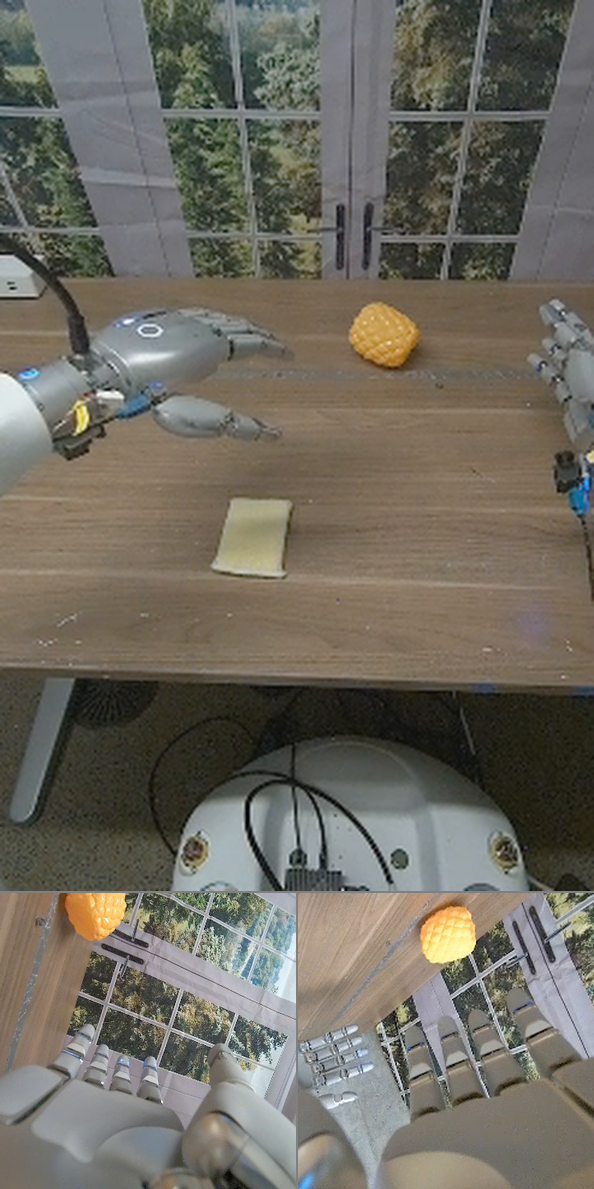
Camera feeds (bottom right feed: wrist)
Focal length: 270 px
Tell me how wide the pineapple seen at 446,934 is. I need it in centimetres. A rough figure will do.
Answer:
10 centimetres.
